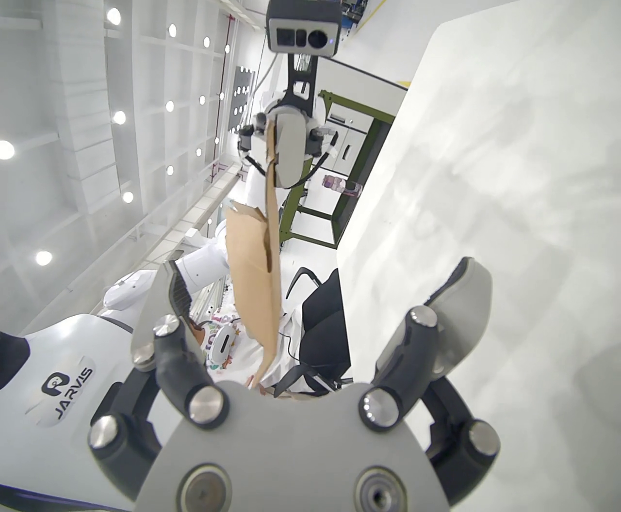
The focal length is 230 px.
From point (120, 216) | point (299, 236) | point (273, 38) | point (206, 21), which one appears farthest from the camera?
point (206, 21)

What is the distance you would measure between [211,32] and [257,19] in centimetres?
119.9

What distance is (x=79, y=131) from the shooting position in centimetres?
346.8

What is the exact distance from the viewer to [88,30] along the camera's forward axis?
301.3 cm

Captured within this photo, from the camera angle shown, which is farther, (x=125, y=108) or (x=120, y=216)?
(x=120, y=216)

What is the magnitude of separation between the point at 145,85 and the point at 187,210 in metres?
2.992

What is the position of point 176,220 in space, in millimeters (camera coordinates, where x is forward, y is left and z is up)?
(6048, 3428, 646)

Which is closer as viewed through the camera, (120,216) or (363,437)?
(363,437)

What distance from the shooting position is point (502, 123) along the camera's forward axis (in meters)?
0.242

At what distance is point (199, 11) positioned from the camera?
484.9 centimetres

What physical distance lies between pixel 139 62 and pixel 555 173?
19.714 feet

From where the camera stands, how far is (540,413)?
149 millimetres

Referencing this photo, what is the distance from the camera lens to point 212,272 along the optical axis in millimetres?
576

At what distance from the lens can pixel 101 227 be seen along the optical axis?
419.7 cm

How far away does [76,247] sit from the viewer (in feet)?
12.538

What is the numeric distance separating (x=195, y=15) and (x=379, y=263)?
7253mm

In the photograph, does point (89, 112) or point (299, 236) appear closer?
point (299, 236)

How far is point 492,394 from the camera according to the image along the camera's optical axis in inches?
7.43

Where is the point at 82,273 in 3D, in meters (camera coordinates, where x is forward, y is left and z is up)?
(3.926, 4.028, -0.514)

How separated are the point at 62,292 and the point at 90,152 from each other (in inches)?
95.19

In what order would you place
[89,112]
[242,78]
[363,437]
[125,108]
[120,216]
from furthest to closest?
[242,78] > [120,216] > [125,108] > [89,112] > [363,437]

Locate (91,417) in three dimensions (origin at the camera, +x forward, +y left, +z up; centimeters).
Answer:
(29.3, 30.3, -24.4)

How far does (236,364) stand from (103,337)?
25.10 inches
